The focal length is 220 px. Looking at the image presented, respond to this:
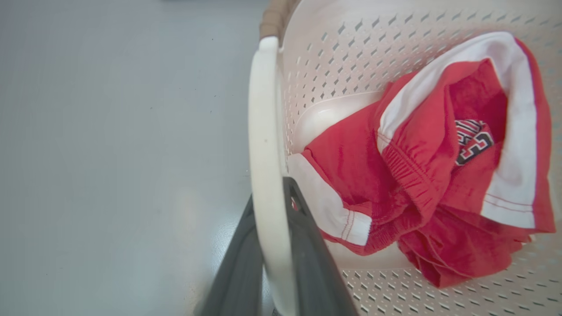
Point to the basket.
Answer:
(333, 75)

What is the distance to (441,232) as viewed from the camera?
17.4 cm

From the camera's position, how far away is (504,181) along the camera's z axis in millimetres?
153

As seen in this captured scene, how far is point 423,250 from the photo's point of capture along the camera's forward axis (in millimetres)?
183

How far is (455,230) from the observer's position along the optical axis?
172mm

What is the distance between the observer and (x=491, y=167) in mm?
157

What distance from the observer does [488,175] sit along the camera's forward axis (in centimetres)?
15.7
